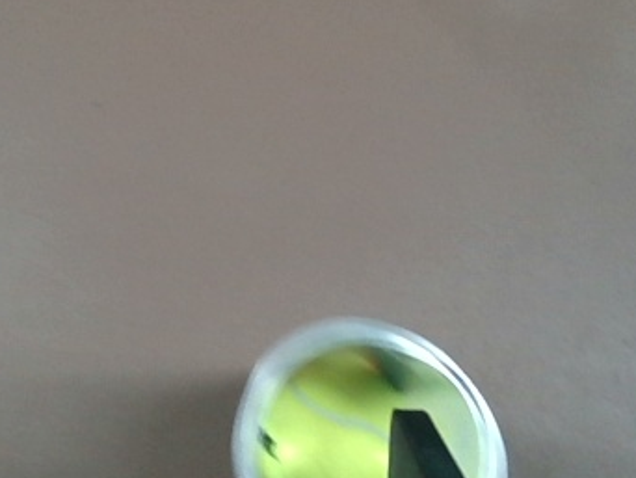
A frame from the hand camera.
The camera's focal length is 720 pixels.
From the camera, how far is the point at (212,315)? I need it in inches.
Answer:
17.0
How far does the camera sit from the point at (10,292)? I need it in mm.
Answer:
420
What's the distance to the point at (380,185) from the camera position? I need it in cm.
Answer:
46.1
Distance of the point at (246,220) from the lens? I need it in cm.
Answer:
44.6
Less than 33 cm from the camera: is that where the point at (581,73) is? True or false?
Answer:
False
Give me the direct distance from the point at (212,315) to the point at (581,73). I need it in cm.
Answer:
28.9
